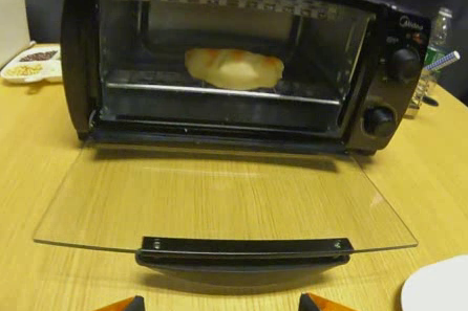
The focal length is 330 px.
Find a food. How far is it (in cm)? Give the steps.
Pixel: (232, 69)
Edges: (186, 67), (283, 71)
Apparent span = √((283 - 186)² + (71 - 67)²) = 97 px
Real span ≈ 9.3 cm
Distance = focal length · real span / apparent span = 330 · 9.3 / 97 = 31.6 cm
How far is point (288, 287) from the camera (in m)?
0.219
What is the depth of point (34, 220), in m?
0.234
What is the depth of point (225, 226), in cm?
26.1
